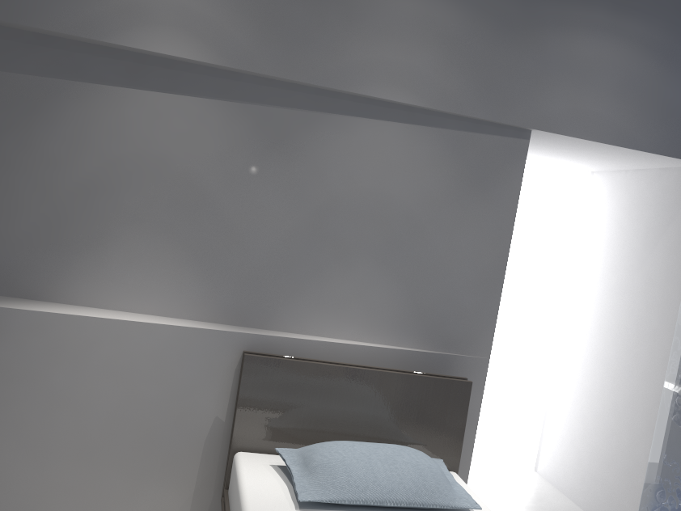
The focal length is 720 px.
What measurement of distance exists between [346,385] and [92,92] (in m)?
1.64

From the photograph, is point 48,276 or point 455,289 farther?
point 455,289

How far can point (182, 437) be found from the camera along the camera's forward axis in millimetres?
3033

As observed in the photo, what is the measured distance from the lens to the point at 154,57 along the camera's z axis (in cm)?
304

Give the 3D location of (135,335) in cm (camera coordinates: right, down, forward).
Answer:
(-84, 33, 293)

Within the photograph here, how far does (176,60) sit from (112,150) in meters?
0.47

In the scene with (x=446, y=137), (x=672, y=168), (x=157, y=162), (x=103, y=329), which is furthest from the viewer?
(x=672, y=168)

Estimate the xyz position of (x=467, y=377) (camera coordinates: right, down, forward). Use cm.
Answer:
(61, 59, 343)

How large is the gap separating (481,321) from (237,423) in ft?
4.11

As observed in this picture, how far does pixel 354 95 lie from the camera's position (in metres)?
3.21

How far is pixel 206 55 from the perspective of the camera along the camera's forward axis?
3003 millimetres

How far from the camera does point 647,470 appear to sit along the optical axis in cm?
364

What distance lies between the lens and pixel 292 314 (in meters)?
3.25

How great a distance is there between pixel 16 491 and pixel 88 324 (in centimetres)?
73

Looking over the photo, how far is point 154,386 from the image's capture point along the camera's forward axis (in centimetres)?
298

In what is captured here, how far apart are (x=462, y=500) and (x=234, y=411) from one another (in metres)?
1.02

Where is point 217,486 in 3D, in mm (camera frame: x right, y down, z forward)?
(-536, 1010, 3103)

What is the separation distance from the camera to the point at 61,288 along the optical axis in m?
3.04

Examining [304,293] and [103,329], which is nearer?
[103,329]

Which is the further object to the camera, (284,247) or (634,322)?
(634,322)

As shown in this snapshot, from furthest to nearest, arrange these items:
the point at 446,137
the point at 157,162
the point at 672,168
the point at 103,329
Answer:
the point at 672,168 > the point at 446,137 > the point at 157,162 > the point at 103,329

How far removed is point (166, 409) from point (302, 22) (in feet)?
5.71

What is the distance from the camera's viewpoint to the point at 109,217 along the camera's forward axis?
306 centimetres
